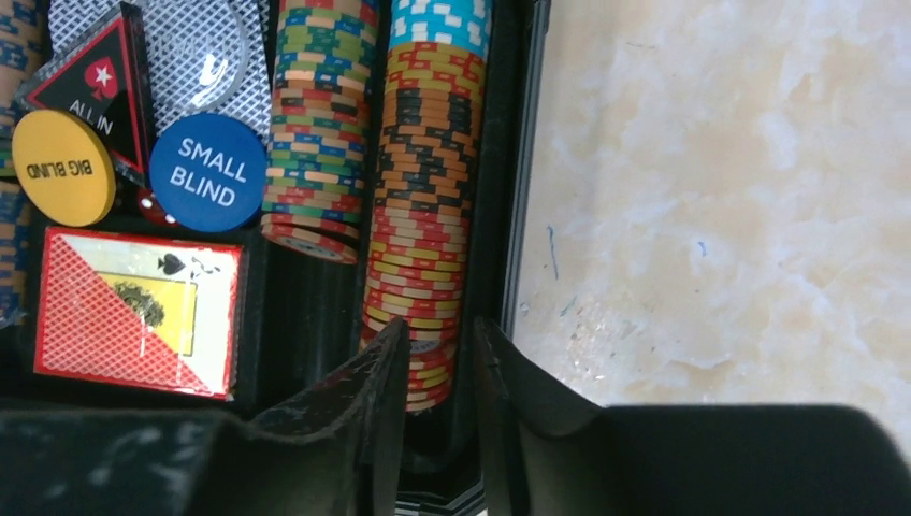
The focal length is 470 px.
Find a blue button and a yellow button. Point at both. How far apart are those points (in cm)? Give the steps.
Blue button: pixel (206, 171), depth ≈ 18.9 cm
Yellow button: pixel (61, 158), depth ≈ 18.9 cm
Offset across the image ≈ 6.0 cm
Depth offset = 18.9 - 18.9 = 0.0 cm
Distance = √(offset across the image² + depth offset²) = √(6.0² + 0.0²) = 6.0 cm
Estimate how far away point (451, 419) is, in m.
0.181
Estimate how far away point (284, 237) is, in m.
0.178
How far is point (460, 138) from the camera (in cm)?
17.1
